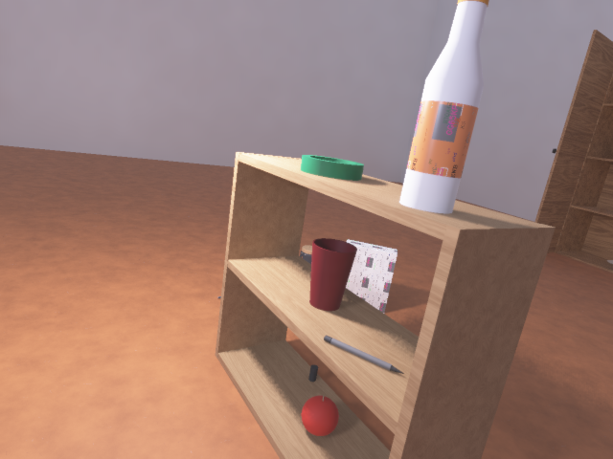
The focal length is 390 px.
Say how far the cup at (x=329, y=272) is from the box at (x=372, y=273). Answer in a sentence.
The distance is about 618 mm.

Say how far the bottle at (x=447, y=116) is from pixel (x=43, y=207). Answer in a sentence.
The distance is about 1945 mm.

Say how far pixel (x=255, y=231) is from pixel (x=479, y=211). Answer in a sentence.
The distance is about 482 mm.

